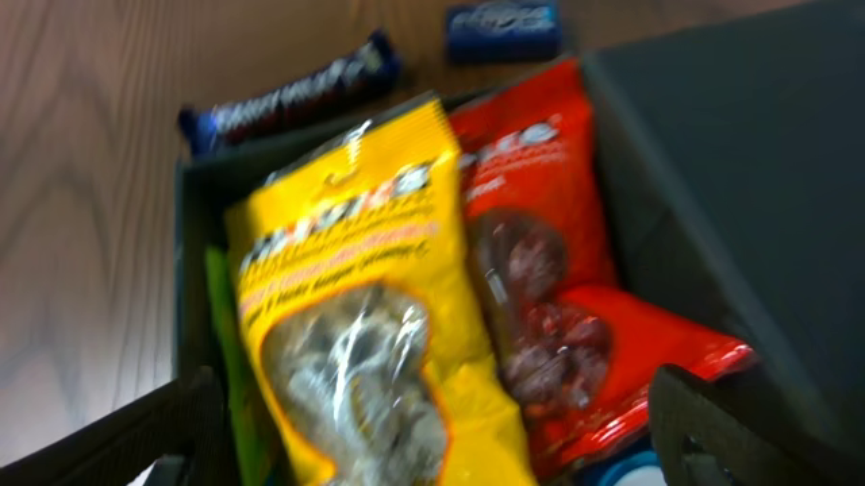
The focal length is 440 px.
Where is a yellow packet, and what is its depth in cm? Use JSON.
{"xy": [395, 412], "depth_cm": 13.8}
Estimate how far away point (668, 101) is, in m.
0.175
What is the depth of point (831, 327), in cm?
13.2
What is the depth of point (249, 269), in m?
0.176
